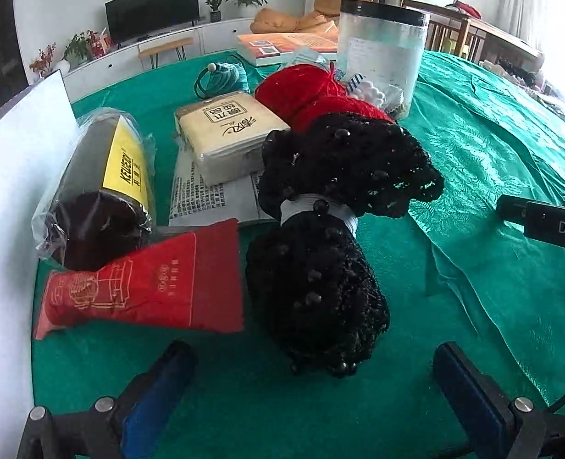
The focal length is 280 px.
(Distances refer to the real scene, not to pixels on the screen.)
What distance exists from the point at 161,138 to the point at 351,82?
17.2cm

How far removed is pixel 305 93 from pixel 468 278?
0.475ft

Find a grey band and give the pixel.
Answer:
[292,207]

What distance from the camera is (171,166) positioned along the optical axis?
203mm

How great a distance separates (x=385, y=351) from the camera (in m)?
0.107

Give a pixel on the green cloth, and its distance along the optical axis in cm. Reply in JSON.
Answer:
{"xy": [492, 185], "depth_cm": 18.4}

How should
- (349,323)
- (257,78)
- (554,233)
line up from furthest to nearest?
(257,78)
(554,233)
(349,323)

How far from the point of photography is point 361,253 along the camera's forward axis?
8.7 centimetres

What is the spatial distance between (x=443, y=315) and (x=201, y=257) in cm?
11.2

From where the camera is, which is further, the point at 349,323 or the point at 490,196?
the point at 490,196

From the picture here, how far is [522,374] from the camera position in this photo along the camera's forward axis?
0.087 meters

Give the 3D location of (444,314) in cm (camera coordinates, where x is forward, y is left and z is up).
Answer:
(11.5, -7.8, -4.0)

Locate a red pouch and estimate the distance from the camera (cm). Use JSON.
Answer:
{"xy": [144, 286], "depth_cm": 9.4}

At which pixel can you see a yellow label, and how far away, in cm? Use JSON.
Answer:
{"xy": [127, 163], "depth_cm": 13.9}

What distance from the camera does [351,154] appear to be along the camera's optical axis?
0.093 metres

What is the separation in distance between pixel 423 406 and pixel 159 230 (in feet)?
0.500

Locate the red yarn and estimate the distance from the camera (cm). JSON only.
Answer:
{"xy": [323, 98], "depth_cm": 15.3}

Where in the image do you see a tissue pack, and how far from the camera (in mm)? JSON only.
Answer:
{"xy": [231, 135], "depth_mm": 146}

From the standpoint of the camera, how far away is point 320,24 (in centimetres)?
146.8

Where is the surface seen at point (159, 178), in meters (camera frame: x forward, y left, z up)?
(0.194, 0.091, 0.039)

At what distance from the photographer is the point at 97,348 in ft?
0.360

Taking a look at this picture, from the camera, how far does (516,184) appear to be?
0.188 m

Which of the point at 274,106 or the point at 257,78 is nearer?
the point at 274,106
